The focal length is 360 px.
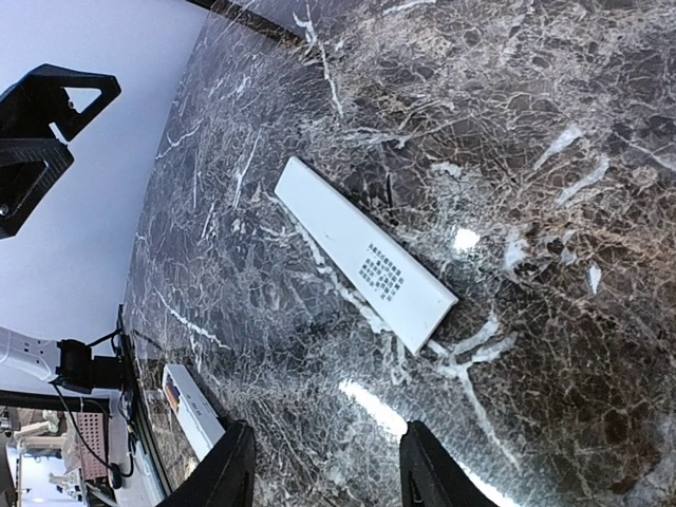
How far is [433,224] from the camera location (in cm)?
14.5

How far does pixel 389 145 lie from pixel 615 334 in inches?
5.11

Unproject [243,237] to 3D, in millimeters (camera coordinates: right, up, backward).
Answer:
(-65, 13, -275)

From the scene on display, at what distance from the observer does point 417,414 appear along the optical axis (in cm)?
13.5

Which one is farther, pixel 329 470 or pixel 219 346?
pixel 219 346

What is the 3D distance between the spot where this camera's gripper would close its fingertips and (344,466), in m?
0.084

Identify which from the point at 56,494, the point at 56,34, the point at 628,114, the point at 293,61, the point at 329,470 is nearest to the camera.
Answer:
the point at 628,114

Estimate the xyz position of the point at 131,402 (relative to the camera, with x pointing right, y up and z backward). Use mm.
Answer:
(-332, -251, -515)

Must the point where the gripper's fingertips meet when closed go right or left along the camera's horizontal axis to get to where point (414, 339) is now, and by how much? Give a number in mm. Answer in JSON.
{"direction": "right", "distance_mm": 33}

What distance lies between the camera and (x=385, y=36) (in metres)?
0.185

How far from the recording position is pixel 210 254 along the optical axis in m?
0.323

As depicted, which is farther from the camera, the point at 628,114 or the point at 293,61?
the point at 293,61

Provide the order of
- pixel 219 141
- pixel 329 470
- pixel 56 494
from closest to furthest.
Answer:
pixel 329 470, pixel 219 141, pixel 56 494

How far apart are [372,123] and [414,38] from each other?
2.11 inches

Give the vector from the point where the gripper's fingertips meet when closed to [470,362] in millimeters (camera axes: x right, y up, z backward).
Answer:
(52, 12, -29)

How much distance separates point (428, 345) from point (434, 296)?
0.021 metres

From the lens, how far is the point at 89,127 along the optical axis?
0.593 metres

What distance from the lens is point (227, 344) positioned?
0.271 m

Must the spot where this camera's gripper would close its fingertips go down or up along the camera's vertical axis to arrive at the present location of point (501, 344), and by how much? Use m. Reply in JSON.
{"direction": "up", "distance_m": 0.020}

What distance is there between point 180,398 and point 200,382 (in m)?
0.030

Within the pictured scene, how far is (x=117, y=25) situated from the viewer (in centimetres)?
56.1

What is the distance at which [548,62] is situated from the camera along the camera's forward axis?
11.0 centimetres

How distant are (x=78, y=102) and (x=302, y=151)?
24.71 inches

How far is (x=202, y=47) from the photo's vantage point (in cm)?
56.0

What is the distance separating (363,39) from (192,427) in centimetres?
30.6

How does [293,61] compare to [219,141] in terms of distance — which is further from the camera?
[219,141]

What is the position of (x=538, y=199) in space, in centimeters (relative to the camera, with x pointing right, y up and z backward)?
(7.3, 1.9, -11.1)
